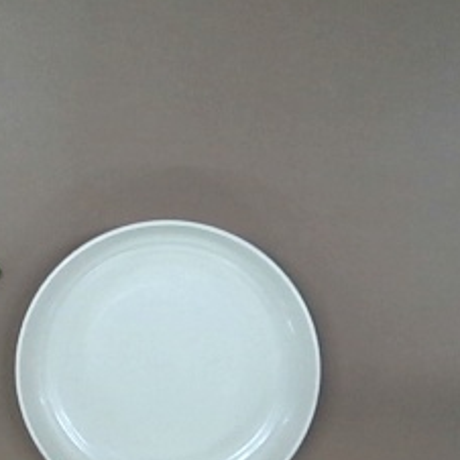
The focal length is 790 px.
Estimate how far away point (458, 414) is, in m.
0.543
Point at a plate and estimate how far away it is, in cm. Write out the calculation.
Position in the image: (165, 351)
Opposite edges: (17, 369), (318, 369)
Span in pixels = 318 - 17 = 301 px
Real span ≈ 19.7 cm
Distance from the camera = focal length · real span / span in pixels = 790 · 19.7 / 301 = 51.7 cm
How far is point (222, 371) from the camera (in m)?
0.531
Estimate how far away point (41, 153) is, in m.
0.515
